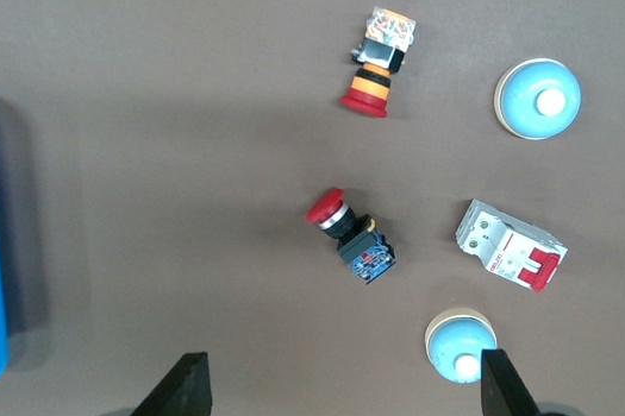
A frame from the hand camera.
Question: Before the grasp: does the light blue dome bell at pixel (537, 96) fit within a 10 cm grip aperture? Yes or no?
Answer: Yes

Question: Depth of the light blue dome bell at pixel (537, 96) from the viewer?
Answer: 33.7 cm

